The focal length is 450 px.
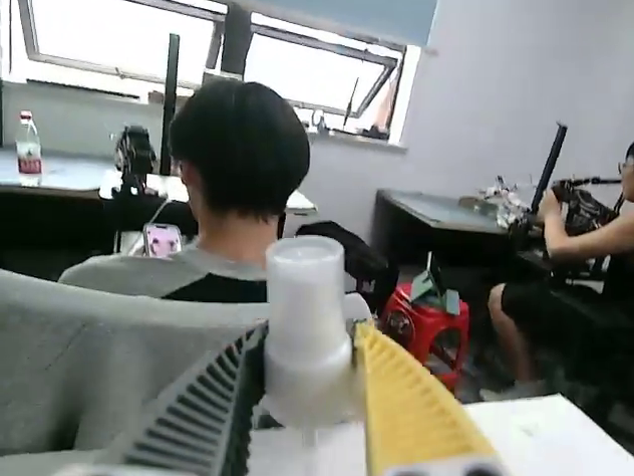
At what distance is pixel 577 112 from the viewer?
2634 millimetres

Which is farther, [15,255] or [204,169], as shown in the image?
[15,255]

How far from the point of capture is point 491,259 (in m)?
2.34

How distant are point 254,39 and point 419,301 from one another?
1.27m

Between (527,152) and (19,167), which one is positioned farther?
(527,152)

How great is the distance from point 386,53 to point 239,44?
29.22 inches

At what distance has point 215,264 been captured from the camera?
1.828ft

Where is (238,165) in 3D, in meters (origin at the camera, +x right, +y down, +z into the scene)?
(-0.095, -0.087, 0.545)

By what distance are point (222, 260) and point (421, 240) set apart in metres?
1.85

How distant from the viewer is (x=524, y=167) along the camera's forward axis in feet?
8.73

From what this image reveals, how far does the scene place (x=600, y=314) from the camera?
166.6cm

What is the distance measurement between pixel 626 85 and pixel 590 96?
0.821 feet

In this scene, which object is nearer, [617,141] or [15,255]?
[15,255]

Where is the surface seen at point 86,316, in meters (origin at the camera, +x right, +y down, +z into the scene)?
(-0.222, 0.076, 0.439)

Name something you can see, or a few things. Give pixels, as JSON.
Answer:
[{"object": "table", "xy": [291, 207]}]

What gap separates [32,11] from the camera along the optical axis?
65.58 inches

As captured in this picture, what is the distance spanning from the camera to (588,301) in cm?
177.1

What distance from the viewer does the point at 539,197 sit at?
210.0 cm
